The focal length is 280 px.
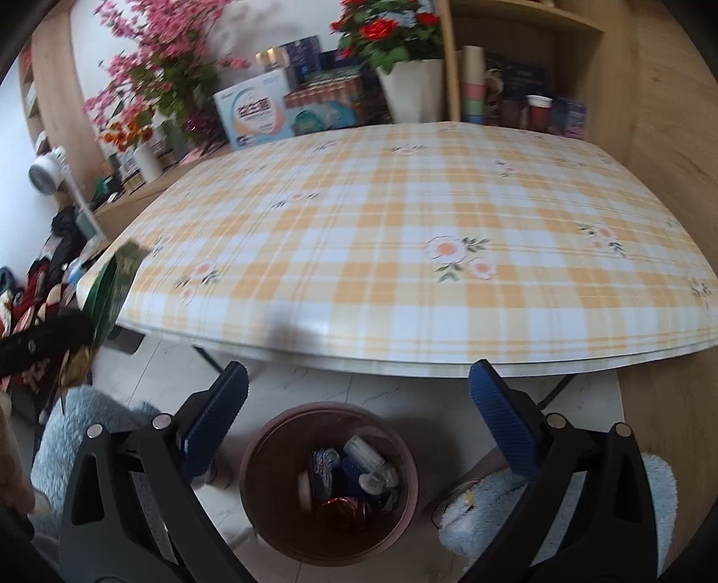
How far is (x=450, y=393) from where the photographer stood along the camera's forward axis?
0.62m

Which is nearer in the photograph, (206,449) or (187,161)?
(206,449)

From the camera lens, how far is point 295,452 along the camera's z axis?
0.43m

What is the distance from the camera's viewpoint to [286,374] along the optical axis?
72.7cm

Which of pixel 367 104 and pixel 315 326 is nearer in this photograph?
pixel 315 326

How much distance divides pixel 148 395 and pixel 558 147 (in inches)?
54.56

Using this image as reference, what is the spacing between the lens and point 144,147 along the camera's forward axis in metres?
0.84

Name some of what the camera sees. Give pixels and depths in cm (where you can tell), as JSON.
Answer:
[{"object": "bin", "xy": [255, 485], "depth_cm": 32.3}, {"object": "packet", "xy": [111, 287]}]

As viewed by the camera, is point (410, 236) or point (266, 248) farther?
point (266, 248)

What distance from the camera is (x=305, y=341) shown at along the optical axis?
8.35 inches

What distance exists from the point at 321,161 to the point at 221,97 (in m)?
0.57

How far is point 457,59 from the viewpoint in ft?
1.50

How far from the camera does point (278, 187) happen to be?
0.40 metres

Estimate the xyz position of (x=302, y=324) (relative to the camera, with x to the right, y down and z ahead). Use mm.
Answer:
(-46, 30, 217)

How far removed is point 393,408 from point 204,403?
61.5 centimetres

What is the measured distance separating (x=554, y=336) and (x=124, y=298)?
1.655ft

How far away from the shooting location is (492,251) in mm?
232

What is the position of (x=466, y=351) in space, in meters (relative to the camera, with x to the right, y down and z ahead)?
(0.076, 0.046, 0.182)
